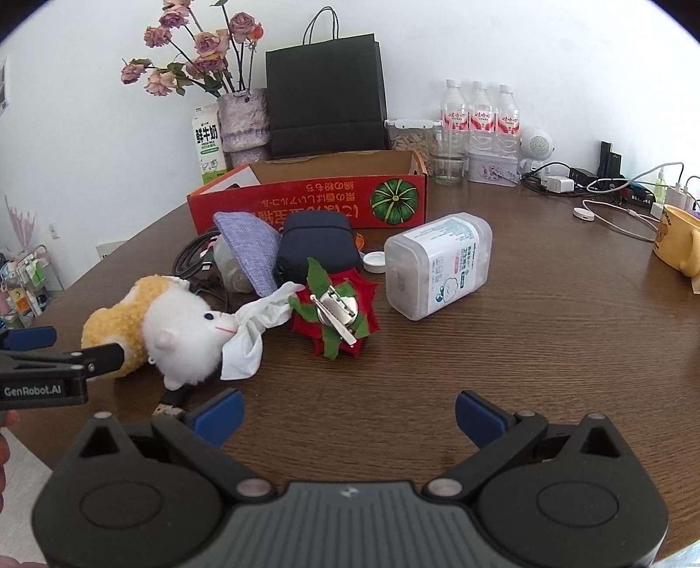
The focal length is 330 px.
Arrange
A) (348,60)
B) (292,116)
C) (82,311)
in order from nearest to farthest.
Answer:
(82,311)
(348,60)
(292,116)

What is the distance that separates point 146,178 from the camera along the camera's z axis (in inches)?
33.87

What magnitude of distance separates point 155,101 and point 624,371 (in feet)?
3.892

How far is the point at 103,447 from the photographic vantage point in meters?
0.064

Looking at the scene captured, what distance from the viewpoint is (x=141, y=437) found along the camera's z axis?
72mm

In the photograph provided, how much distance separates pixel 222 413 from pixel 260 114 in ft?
2.410

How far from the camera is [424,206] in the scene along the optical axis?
0.377 m

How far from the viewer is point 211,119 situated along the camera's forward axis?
0.644 m

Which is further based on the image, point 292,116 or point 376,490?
point 292,116

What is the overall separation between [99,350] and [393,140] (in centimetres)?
63.9

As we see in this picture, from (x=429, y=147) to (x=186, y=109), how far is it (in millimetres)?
695

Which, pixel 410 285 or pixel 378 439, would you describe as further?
pixel 410 285

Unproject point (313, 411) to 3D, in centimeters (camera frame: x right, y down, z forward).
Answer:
(-2.2, 5.8, 18.8)

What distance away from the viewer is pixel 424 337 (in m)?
0.233

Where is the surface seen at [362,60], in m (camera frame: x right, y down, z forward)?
(0.022, -0.511, 0.504)

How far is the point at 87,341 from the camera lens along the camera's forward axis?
0.187 m

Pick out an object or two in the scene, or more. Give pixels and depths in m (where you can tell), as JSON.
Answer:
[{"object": "clear plastic jar", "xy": [438, 264]}, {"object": "red flower clip", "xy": [337, 312], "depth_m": 0.217}, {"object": "purple pouch", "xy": [254, 246], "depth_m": 0.259}, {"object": "dark case", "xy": [317, 240], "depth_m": 0.283}, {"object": "yellow mug", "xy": [678, 240]}]

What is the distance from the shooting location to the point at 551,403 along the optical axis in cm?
17.2
